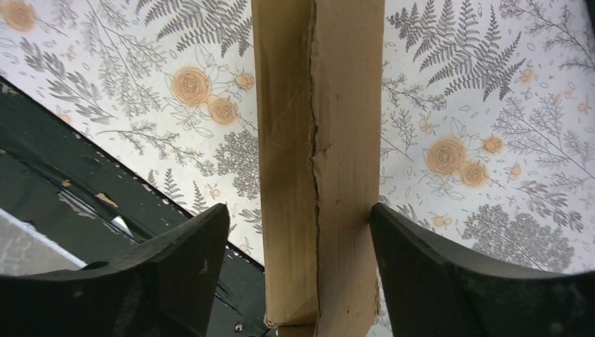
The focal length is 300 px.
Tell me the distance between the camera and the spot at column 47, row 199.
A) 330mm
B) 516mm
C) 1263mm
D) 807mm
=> A
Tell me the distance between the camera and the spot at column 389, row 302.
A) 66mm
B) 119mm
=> B
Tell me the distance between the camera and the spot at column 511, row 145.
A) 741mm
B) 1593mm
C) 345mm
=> C
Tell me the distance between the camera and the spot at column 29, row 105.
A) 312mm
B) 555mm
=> A
